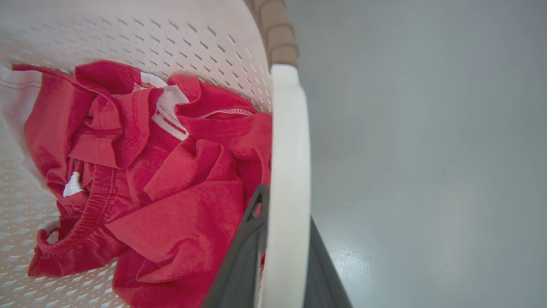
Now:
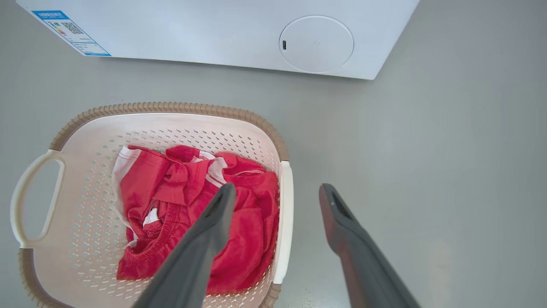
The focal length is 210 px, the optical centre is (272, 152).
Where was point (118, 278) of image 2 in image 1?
[31, 274]
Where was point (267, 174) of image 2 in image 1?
[257, 118]
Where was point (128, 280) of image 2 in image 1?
[49, 278]
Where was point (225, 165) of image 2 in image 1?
[185, 98]
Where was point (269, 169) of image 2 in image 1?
[264, 108]
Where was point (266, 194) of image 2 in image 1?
[253, 155]
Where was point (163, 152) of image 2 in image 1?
[76, 76]
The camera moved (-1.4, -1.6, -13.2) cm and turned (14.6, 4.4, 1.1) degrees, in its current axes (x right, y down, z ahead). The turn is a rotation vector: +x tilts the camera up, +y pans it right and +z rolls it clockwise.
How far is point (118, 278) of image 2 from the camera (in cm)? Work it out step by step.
Match in image 1: (31, 274)
Lens distortion: too large to triangulate
Depth by eye ≈ 23.8 cm
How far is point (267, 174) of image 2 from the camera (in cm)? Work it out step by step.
Match in image 1: (257, 118)
Lens distortion: small
With the camera's turn undone = (257, 118) rotated by (-14.6, -4.4, -1.1) degrees = (241, 172)
Parallax in x = 241 - 267 = -26 px
Pixels from centre = 241 - 272 = -31 px
Depth = (focal length · move right - pixels from centre · move ahead) / parallax = (210 · (-1.4) - (-31) · (-13.2)) / (-26) = (-294 - 409.2) / (-26) = -703.2 / (-26) = 27.0 cm
